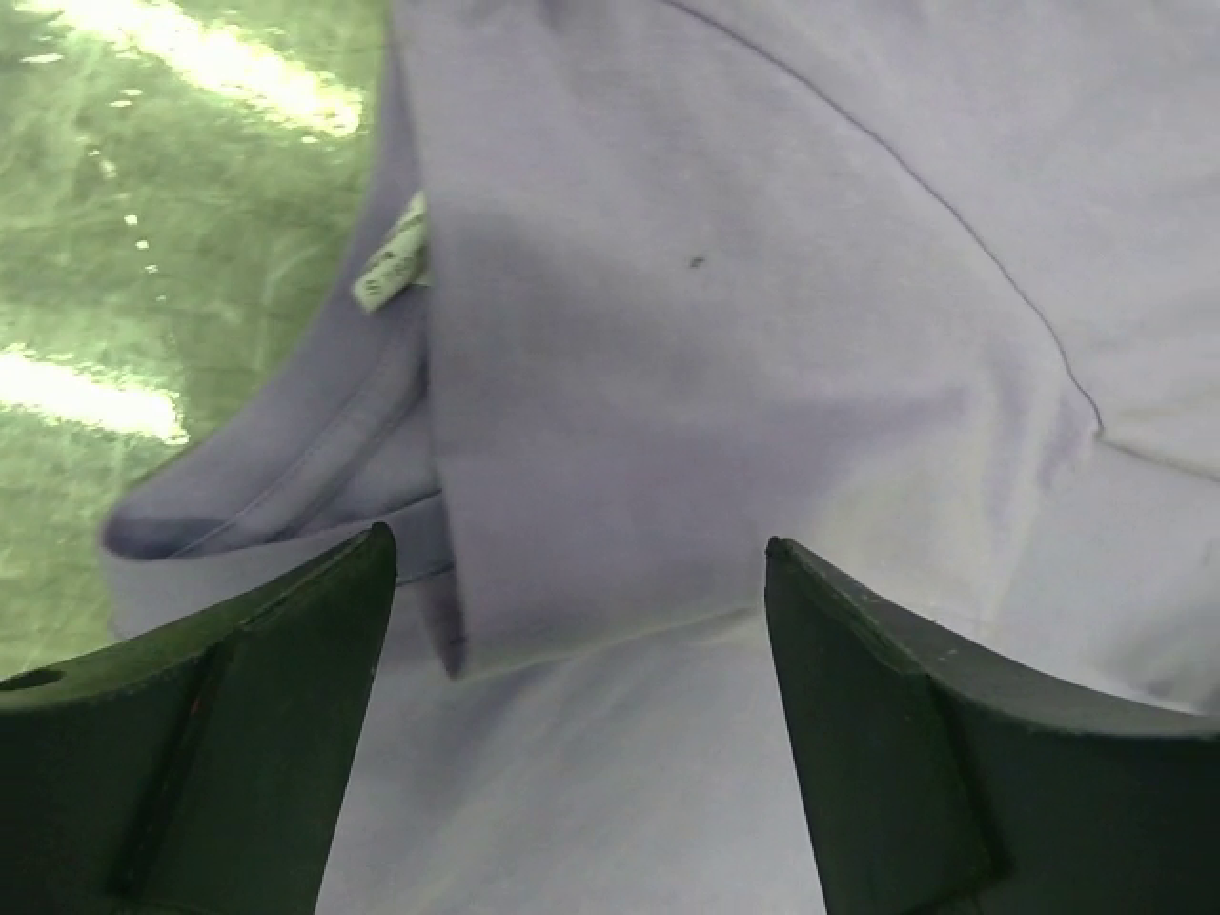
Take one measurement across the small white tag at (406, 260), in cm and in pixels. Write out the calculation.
Physical size ≈ 1.1 cm
Edge pixels: (384, 245), (429, 277)
Apparent size = √((429 - 384)² + (277 - 245)²) = 55 px
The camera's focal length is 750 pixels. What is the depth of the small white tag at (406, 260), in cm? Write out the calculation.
Depth = focal length × physical size / apparent size = 750 × 1.1 / 55 = 15.0 cm
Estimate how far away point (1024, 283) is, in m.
0.213
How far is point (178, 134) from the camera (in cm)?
13.4
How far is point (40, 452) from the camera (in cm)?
14.1
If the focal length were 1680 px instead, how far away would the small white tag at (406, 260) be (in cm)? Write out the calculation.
Depth = focal length × physical size / apparent size = 1680 × 1.1 / 55 = 33.6 cm
